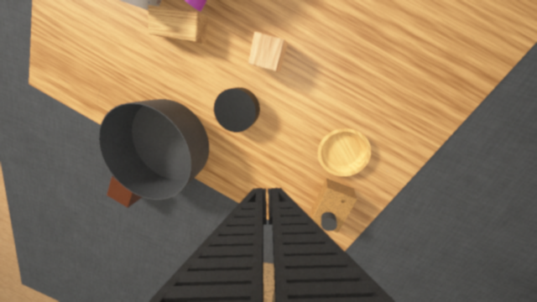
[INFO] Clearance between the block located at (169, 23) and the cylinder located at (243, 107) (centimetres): 6.5
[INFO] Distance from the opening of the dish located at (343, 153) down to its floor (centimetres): 0.9
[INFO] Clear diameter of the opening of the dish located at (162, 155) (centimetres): 13.8
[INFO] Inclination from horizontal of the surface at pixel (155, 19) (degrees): 0
